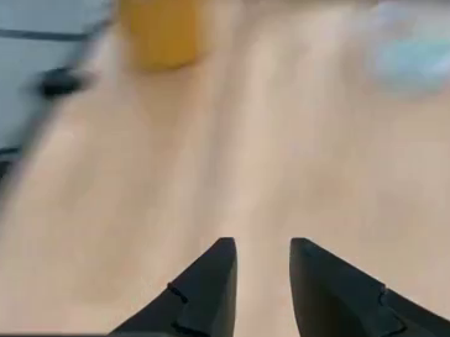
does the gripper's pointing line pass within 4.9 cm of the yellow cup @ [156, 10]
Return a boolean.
false

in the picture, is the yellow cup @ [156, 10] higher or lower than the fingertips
higher

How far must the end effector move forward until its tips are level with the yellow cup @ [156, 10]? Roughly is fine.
12 in

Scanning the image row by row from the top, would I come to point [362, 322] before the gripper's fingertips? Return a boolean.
false

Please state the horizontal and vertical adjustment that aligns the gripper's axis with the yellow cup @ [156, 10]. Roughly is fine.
left: 3 in, up: 3 in

